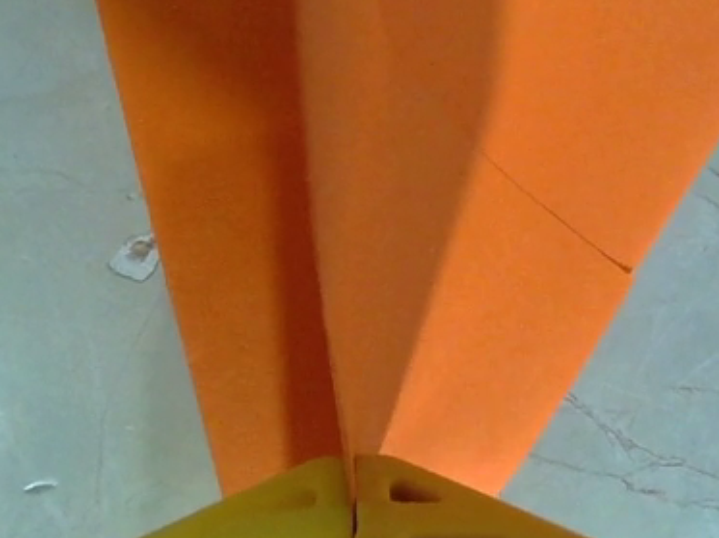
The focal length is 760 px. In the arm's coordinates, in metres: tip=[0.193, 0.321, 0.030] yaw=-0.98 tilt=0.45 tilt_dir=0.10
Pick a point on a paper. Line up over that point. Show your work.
Paper: pixel (505, 41)
Where the gripper would land: (326, 448)
Offset right in the picture ≈ 0.028 m
Offset up in the picture ≈ 0.060 m
Picture right, in the arm's axes = (cos(yaw), sin(yaw)) = (cos(-0.98), sin(-0.98)) = (0.557, -0.830)
Picture up, in the arm's axes = (-sin(yaw), cos(yaw)) = (0.830, 0.557)
Move = offset right × picture right + offset up × picture up = 0.028 × (0.557, -0.830) + 0.060 × (0.830, 0.557) = (0.065, 0.010) m
New position = tip + move = (0.193, 0.321) + (0.065, 0.010) = (0.258, 0.331) m
Length of the move = √(0.065² + 0.010²) = 0.066 m
Lined up already (within 0.02 m)? 0.066 ≥ 0.02, so no
